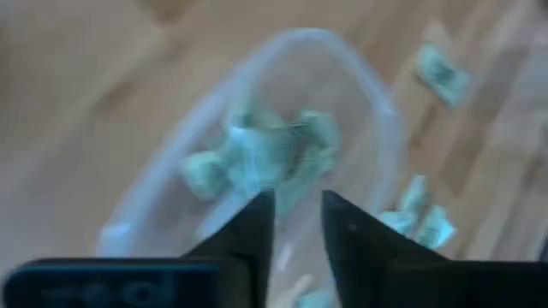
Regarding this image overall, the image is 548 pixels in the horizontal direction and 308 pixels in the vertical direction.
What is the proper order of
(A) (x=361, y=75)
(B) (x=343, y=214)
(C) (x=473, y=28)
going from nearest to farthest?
1. (B) (x=343, y=214)
2. (A) (x=361, y=75)
3. (C) (x=473, y=28)

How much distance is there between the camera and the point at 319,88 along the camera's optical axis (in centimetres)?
18.2

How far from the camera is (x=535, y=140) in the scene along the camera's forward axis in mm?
327

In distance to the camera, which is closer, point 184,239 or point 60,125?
point 60,125

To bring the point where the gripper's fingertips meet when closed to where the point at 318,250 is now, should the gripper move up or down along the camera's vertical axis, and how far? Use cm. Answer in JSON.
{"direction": "down", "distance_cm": 4.4}

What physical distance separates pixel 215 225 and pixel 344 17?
0.525 ft

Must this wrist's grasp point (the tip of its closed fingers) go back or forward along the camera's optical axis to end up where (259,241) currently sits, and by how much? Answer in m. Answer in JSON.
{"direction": "back", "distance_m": 0.043}

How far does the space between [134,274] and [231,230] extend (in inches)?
1.47

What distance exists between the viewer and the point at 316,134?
0.172 m

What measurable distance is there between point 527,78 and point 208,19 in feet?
1.183

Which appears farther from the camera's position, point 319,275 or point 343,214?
point 319,275

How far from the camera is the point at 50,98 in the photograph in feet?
0.388

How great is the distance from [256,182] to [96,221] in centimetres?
7.7

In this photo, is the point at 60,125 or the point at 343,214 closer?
the point at 343,214

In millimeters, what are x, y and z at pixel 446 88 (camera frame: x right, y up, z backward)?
(151, 60, -243)

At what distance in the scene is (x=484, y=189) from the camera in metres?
0.279

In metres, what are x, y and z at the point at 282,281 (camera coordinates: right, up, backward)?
(0.004, -0.079, -0.175)

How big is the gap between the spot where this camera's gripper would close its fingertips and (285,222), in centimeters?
6.8

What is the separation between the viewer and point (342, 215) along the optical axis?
0.271ft

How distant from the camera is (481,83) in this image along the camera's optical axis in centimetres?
26.9

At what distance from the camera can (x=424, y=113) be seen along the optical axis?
9.09 inches

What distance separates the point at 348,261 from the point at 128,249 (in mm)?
109

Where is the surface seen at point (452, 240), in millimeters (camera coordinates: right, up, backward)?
(166, -79, -258)

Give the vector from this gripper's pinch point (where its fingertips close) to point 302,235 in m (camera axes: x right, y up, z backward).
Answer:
(0.007, -0.032, -0.070)

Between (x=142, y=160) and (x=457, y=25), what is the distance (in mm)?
283

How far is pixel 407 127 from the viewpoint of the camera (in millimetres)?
222

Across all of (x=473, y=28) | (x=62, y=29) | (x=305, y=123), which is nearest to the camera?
(x=62, y=29)
